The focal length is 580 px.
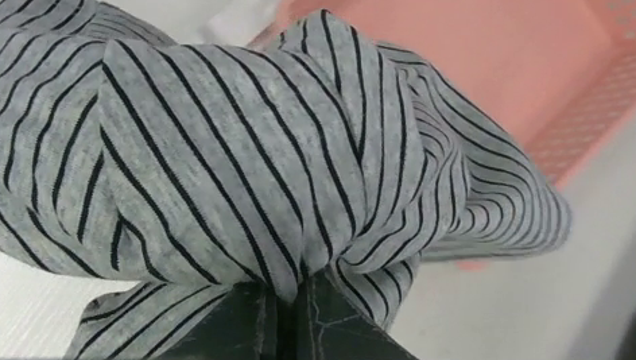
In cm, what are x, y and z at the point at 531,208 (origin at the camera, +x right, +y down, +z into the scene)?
(6.4, 0.9, 17.6)

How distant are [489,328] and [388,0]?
10.64 inches

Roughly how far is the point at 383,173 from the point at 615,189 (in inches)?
18.26

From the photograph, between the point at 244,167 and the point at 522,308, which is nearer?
the point at 244,167

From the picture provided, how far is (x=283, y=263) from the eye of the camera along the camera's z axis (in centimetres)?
11.3

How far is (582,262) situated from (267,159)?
0.459 metres

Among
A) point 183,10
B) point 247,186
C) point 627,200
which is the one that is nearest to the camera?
point 247,186

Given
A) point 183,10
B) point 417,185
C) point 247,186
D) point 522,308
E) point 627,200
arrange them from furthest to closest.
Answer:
1. point 627,200
2. point 522,308
3. point 183,10
4. point 417,185
5. point 247,186

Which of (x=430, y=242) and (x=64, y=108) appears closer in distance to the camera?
(x=64, y=108)

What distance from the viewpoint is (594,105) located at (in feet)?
1.530

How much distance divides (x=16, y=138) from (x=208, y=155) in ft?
0.138

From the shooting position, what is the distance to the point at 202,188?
0.111m

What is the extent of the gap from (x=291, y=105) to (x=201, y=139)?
20mm

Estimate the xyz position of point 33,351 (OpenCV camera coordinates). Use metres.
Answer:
(-0.181, 0.109, 0.359)

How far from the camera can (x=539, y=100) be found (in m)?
0.496

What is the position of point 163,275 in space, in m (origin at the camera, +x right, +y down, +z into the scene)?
(-0.031, 0.019, 0.115)

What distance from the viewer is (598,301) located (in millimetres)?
504

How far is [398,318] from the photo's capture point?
0.443 meters

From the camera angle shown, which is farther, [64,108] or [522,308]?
[522,308]

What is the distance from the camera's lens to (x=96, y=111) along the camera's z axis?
115mm

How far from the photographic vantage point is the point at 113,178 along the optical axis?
0.111 meters

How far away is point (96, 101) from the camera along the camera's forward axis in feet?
0.380
